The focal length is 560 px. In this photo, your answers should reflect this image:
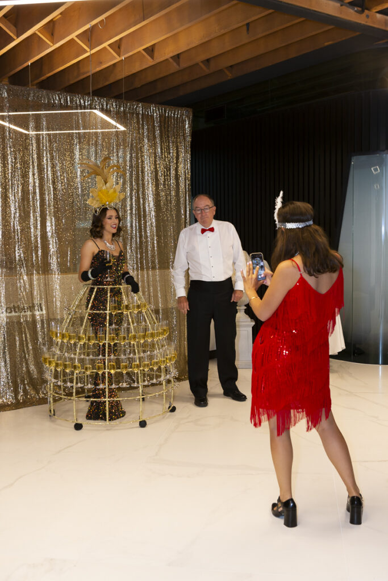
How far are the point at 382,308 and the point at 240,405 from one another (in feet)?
7.96

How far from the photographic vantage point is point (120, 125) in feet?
16.2

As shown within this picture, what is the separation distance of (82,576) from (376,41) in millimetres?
5136

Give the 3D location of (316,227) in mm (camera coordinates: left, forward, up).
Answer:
(-535, 2441, 275)

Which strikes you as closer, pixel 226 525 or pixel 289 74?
pixel 226 525

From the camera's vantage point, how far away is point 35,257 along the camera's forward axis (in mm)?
4566

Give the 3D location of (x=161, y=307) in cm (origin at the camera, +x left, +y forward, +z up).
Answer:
(31, 520, -16)

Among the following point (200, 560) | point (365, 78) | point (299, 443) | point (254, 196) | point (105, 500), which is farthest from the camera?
point (254, 196)

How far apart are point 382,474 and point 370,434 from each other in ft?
2.19

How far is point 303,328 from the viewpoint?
2398mm

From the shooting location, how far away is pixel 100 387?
3881 millimetres

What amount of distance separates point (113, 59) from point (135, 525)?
4.14 m

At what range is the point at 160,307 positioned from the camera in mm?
5199

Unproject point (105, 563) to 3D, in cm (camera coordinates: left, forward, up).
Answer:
(36, 229, -112)

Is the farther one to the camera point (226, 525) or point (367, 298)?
point (367, 298)

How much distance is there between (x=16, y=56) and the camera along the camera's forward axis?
5172mm

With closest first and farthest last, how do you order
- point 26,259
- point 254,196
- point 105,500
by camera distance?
point 105,500
point 26,259
point 254,196

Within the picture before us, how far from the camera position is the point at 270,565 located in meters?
2.26

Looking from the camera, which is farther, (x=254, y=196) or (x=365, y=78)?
(x=254, y=196)

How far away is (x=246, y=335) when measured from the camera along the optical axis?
5.87 meters

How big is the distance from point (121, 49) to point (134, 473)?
378 cm

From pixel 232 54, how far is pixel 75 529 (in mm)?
4686

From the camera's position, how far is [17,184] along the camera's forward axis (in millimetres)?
4445
